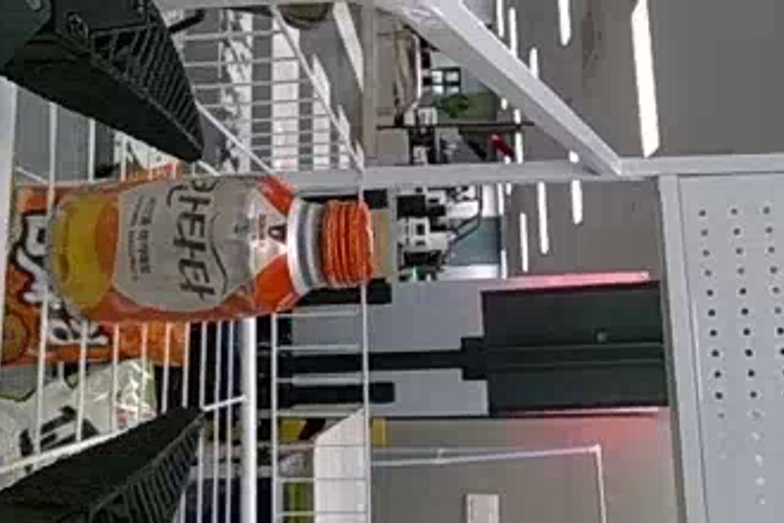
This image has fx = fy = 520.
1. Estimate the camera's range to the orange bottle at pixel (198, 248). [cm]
about 19.8 cm
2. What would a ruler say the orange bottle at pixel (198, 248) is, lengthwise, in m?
about 0.127 m
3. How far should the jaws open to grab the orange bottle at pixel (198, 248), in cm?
about 5.7 cm
